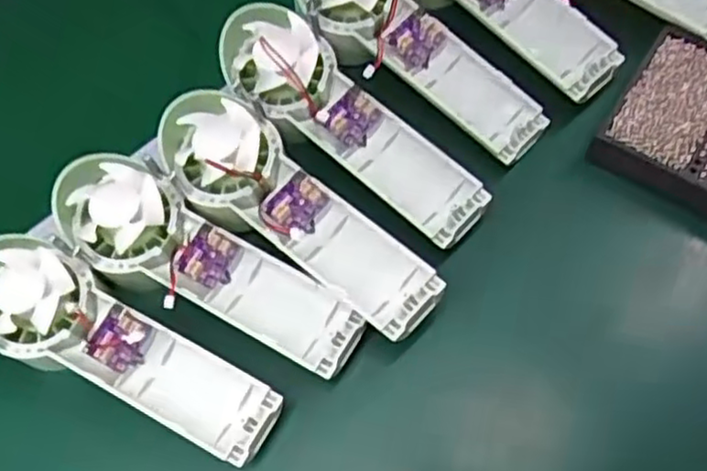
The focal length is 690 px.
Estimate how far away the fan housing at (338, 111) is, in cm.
38.8
